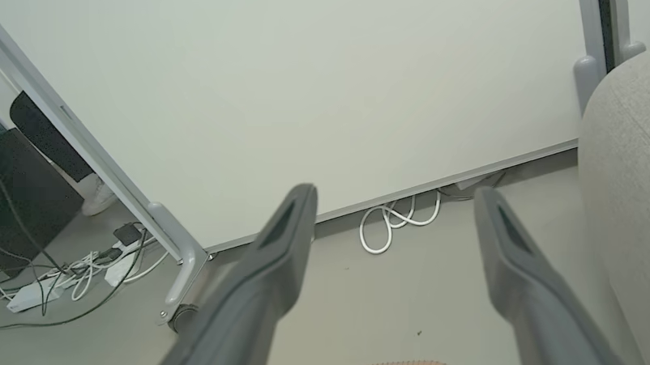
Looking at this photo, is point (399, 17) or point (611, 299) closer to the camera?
point (611, 299)

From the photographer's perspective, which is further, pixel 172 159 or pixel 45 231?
pixel 45 231

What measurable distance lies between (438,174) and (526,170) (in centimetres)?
21.1

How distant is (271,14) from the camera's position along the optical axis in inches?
26.84

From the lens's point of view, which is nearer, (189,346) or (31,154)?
(189,346)

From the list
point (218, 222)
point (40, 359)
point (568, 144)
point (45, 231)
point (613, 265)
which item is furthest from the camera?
point (45, 231)

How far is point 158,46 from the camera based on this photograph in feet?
2.48

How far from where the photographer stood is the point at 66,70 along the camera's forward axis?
82.0 centimetres

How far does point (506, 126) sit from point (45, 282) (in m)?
1.62

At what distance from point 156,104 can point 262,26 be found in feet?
0.92

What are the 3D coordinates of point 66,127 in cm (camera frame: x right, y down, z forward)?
(-51.0, -11.1, 87.3)

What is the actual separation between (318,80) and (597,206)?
512 millimetres

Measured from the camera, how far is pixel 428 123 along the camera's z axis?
2.434 feet

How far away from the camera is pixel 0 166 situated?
5.945 feet

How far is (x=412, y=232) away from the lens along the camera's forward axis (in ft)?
2.77

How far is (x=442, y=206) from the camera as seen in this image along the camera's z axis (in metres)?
0.86

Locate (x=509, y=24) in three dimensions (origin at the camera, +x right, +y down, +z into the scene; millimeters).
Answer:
(302, -265, 610)

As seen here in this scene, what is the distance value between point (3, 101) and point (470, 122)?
2089mm

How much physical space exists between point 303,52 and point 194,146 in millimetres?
320

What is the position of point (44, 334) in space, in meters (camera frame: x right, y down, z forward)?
(-0.792, 0.434, 1.253)

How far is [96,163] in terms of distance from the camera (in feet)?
3.04

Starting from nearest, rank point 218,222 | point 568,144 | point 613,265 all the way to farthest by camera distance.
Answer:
1. point 613,265
2. point 568,144
3. point 218,222

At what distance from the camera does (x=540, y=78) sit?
0.65m
